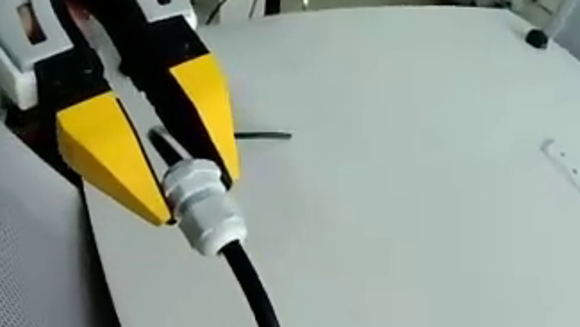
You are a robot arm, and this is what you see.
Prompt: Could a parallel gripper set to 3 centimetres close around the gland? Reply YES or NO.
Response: YES

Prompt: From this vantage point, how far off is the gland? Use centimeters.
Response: 11 centimetres

